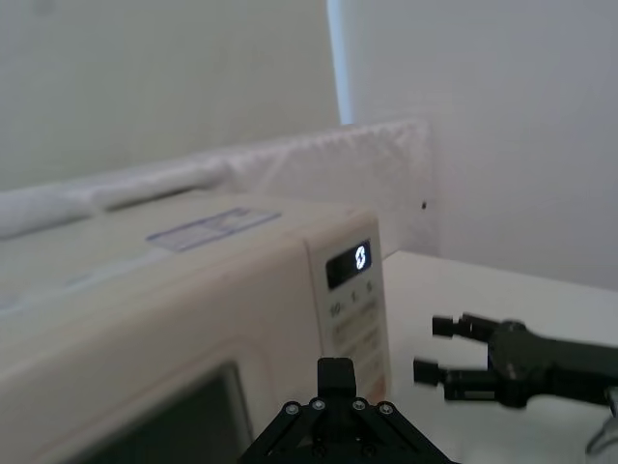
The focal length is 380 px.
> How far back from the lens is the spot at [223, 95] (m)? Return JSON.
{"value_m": 0.680}
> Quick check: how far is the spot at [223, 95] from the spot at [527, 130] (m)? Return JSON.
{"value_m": 0.573}
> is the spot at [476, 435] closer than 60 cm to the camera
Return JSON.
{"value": true}
